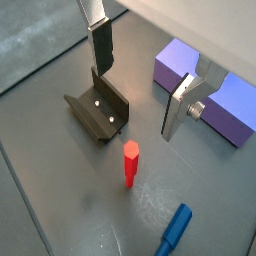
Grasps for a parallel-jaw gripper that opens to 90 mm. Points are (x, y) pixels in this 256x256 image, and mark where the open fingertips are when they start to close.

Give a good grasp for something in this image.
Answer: [[117, 161], [144, 163]]

